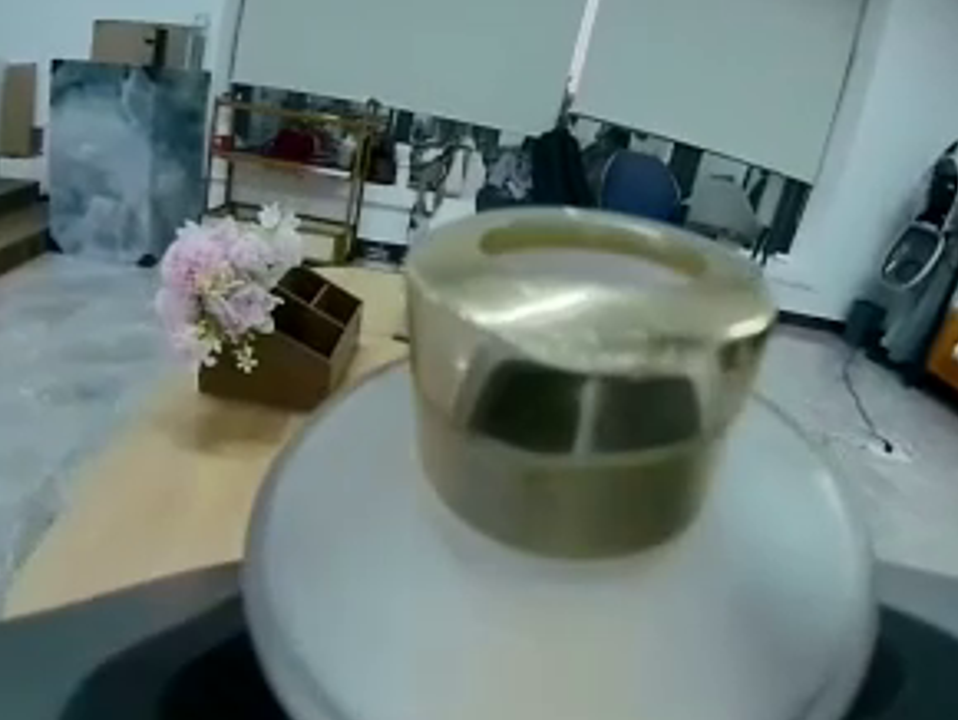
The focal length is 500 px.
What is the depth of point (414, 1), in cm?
210.7
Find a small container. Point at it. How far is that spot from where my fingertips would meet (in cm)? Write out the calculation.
Where the fingertips would meet: at (562, 520), depth ≈ 11.0 cm
Small container: at (566, 543), depth ≈ 6.3 cm
Forward = object depth - fingertip depth = 6.3 - 11.0 = -4.7 cm
Right of the fingertips ≈ -0.3 cm
Down from the fingertips ≈ -1.9 cm
Straight-line distance = √(forward² + right² + down²) = √((-4.7)² + (-0.3)² + (-1.9)²) = 5.1 cm
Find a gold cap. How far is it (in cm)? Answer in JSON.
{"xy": [589, 368], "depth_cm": 6.0}
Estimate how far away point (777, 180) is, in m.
2.792
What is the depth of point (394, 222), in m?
2.290
